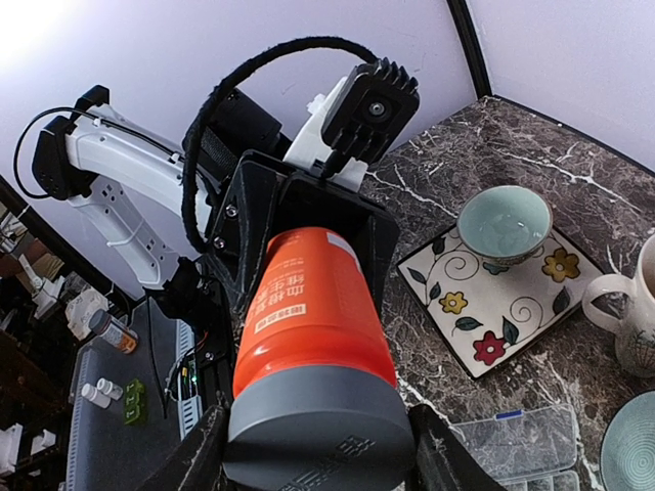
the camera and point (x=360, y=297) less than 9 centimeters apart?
Nope.

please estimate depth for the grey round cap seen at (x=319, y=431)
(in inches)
2.8 inches.

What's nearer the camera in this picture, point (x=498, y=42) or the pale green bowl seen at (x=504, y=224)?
The pale green bowl seen at (x=504, y=224).

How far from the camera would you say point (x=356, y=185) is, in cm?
22.2 centimeters.

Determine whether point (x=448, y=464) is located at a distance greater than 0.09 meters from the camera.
Nope.

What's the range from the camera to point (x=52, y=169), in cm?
31.0 centimeters.

